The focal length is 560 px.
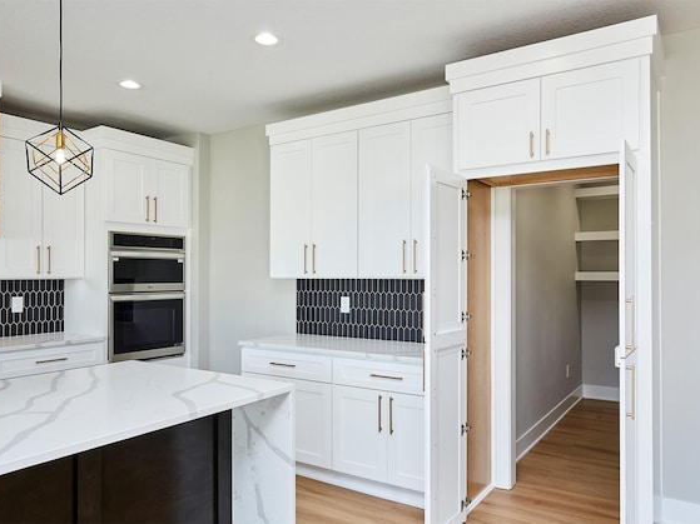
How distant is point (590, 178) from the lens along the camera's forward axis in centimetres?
300

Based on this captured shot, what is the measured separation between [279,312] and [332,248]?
0.97 m

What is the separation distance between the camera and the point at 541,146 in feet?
9.05

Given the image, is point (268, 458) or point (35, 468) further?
point (268, 458)

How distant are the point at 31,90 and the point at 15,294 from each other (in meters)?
1.52

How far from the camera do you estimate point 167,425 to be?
185cm

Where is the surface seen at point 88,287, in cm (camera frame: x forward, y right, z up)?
(426, -201, -19)

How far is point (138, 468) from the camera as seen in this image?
2.05 m

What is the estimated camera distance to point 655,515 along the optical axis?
2.97 metres

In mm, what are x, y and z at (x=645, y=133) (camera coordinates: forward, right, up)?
(2530, 1339, 584)

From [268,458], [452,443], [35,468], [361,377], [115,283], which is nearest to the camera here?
[35,468]

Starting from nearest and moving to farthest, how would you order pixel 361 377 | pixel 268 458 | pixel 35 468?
pixel 35 468, pixel 268 458, pixel 361 377

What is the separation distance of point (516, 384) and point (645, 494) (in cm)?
142

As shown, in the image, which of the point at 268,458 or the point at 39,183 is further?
the point at 39,183

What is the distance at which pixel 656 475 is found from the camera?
2.98m

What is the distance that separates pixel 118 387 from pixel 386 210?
1956mm

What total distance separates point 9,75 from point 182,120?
1.32 m

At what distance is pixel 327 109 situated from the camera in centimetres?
430

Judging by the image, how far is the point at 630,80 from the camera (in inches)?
100

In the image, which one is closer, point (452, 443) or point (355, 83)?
point (452, 443)

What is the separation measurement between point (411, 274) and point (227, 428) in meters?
1.54

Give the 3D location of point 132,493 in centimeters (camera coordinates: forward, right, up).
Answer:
(202, -79, -84)

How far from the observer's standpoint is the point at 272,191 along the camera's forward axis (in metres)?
4.18
